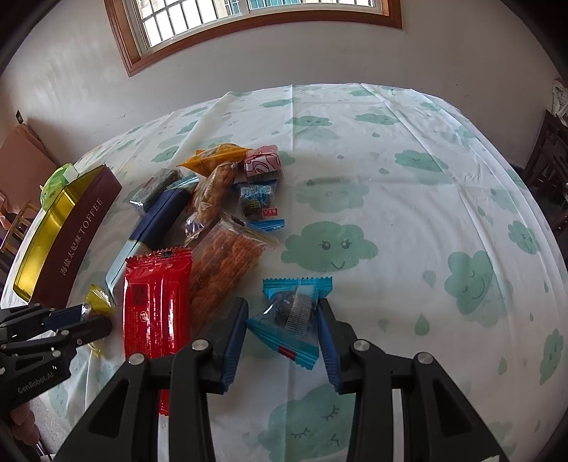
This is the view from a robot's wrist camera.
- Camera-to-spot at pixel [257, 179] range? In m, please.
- 0.185 metres
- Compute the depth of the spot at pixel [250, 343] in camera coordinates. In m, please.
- 0.124 metres
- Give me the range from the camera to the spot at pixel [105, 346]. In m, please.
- 0.129 metres
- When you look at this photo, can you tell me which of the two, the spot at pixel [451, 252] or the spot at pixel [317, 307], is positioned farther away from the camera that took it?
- the spot at pixel [451, 252]
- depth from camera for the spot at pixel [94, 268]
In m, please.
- 0.184 metres
